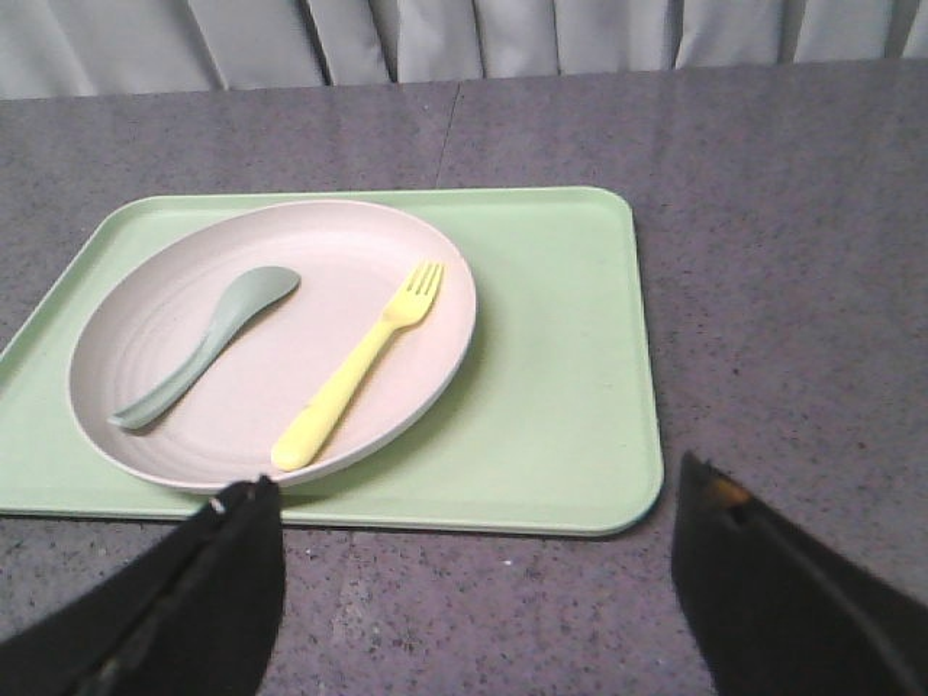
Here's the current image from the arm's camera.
Is the light green tray located at (x=540, y=442) inside 150mm of the manipulator's finger tips? (yes/no) -> no
